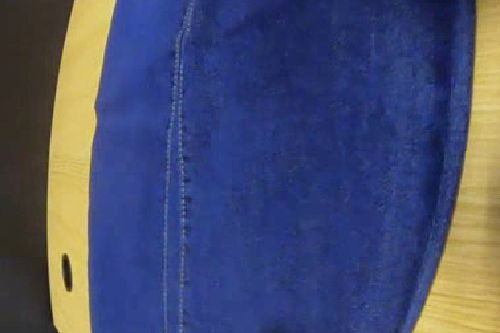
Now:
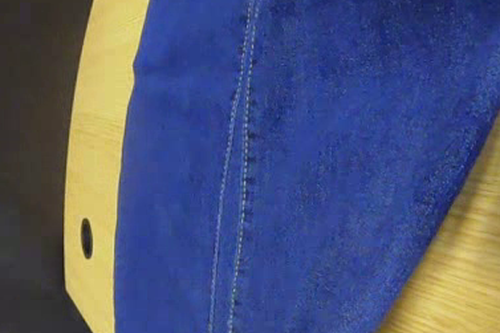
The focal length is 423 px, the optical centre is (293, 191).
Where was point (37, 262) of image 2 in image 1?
[26, 298]
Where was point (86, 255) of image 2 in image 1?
[67, 288]
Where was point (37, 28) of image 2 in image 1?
[13, 74]
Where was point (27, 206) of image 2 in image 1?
[12, 244]
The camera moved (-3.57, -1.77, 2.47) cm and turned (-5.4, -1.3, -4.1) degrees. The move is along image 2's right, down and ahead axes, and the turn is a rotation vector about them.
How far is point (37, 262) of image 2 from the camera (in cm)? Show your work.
Match in image 1: (26, 298)
Lens distortion: too large to triangulate
Estimated depth ≈ 65.7 cm
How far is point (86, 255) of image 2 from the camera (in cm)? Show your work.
Match in image 1: (67, 288)
Lens distortion: too large to triangulate
Estimated depth ≈ 55.4 cm
